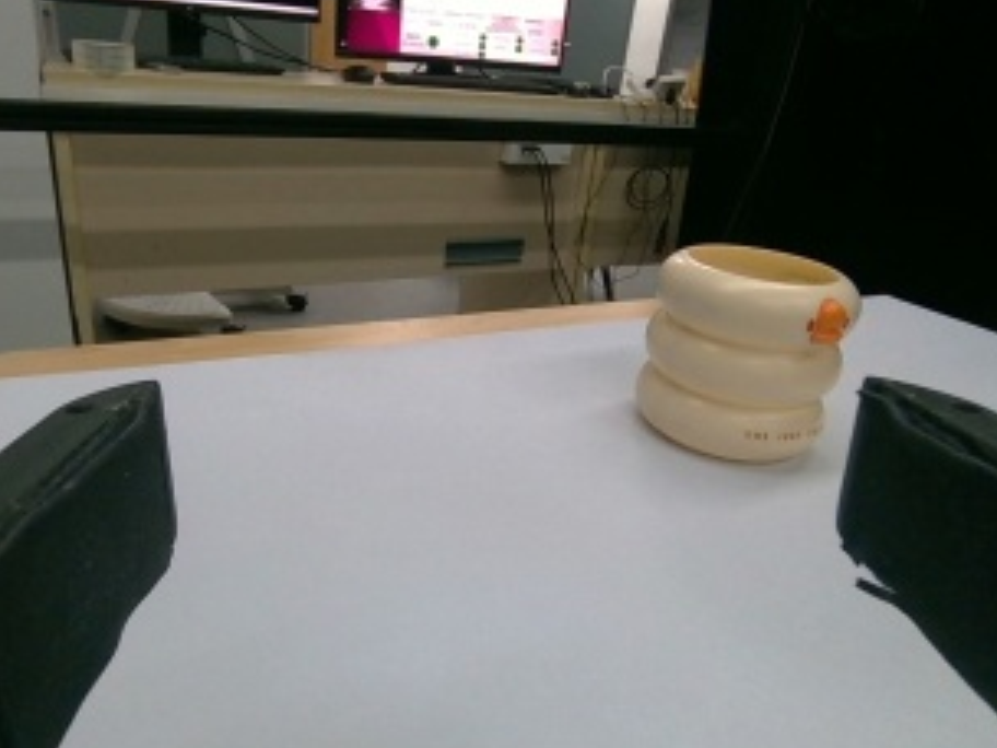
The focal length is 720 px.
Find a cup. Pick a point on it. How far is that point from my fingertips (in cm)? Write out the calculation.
Where the fingertips would meet: pixel (488, 411), depth ≈ 11.4 cm
Cup: pixel (752, 355), depth ≈ 35.9 cm
Forward = object depth − fingertip depth = 35.9 − 11.4 = 24.5 cm
Right of the fingertips ≈ 15.4 cm
Down from the fingertips ≈ -1.2 cm
Straight-line distance = √(forward² + right² + down²) = √(24.5² + 15.4² + (-1.2)²) = 29.0 cm
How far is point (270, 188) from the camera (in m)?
1.460
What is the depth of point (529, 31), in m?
1.838
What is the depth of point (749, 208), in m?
1.552
